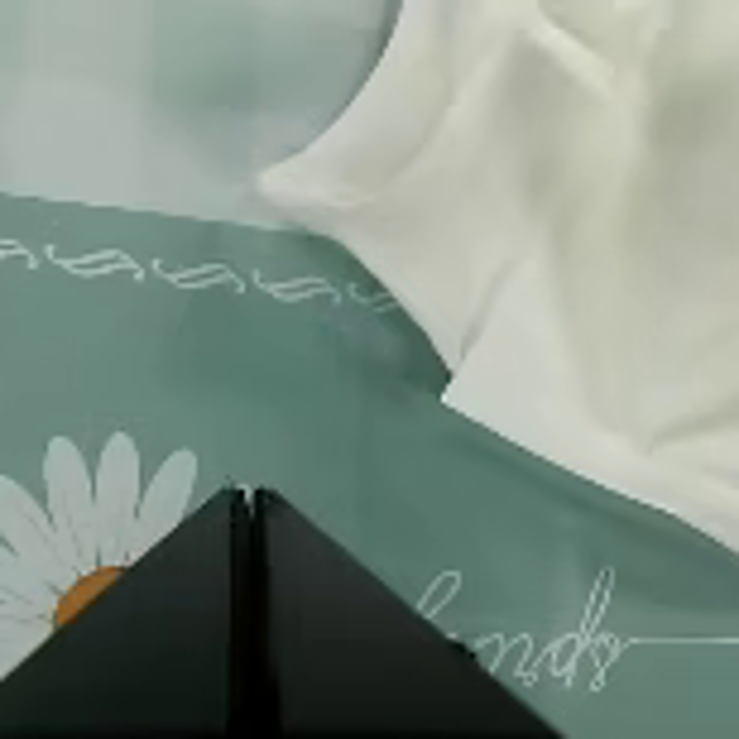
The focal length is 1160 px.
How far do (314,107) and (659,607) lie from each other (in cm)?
22.4

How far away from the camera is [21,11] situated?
0.36 meters

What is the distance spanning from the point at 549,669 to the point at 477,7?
0.24m

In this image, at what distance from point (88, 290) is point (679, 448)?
0.23 metres

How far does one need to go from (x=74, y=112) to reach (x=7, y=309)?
2.67 inches

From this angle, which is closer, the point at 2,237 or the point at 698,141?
the point at 2,237

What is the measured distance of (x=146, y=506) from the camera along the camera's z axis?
14.17 inches

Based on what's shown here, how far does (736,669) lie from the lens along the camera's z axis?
0.45 meters

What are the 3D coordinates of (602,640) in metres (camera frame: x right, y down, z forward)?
(0.084, 0.099, 0.429)

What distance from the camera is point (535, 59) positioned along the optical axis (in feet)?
1.44

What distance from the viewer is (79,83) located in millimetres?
363

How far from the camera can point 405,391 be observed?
1.327 ft

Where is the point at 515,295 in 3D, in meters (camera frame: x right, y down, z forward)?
(0.053, -0.027, 0.428)

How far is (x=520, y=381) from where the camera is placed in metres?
0.42

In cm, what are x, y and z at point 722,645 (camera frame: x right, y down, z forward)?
(13.3, 10.5, 45.2)

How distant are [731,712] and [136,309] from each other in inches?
10.71

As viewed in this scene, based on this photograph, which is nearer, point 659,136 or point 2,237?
point 2,237

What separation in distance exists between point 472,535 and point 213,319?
0.12 m

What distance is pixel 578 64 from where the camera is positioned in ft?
1.47

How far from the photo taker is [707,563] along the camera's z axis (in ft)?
1.49
